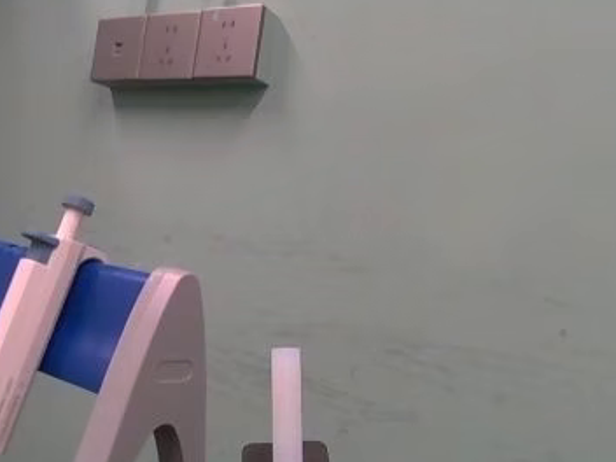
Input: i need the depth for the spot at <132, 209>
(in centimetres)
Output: Depth: 88.4 cm.
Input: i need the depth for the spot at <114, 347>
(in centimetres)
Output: Close to 35.6 cm.
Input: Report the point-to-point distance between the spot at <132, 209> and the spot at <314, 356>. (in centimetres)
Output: Best guess: 31.9 cm.
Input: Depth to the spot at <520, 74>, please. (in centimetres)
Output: Somewhere near 67.3 cm.
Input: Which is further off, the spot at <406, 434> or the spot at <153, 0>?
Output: The more distant is the spot at <153, 0>.
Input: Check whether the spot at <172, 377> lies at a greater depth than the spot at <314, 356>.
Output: No
